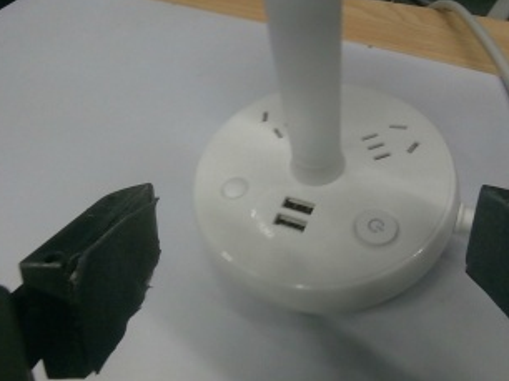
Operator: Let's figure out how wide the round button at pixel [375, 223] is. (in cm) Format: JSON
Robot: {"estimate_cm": 1.5}
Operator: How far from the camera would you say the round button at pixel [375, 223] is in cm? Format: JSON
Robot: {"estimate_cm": 13.9}
